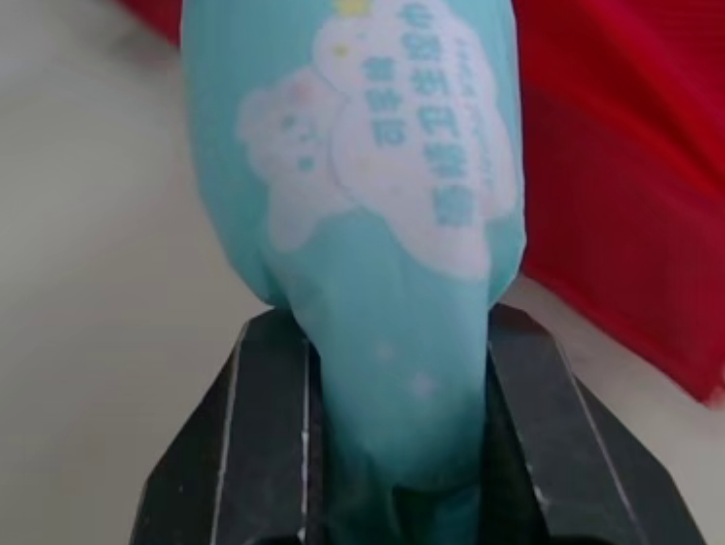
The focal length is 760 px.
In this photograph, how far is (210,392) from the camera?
67mm

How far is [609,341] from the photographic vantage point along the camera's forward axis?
15.7 centimetres

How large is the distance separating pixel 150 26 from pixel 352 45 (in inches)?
4.91

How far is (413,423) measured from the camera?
2.60 inches

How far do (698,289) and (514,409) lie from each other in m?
0.11

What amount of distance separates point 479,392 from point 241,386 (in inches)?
0.83

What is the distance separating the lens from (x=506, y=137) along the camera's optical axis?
80mm

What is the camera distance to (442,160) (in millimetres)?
72

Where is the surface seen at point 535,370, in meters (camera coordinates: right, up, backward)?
(0.016, -0.009, -0.070)

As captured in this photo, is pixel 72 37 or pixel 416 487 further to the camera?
pixel 72 37

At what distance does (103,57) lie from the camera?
0.599ft

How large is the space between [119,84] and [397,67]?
0.399ft

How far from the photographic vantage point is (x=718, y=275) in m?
0.16

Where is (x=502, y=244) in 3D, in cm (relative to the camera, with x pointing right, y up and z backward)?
(1.3, 0.3, -7.4)

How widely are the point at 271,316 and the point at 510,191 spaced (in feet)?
0.09

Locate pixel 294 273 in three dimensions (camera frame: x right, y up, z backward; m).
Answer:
(-0.007, 0.000, -0.071)

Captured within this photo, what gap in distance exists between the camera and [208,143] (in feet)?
0.27

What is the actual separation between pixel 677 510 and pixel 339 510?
0.093 ft

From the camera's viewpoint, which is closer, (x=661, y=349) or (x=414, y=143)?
(x=414, y=143)

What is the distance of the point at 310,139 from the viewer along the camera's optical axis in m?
0.07
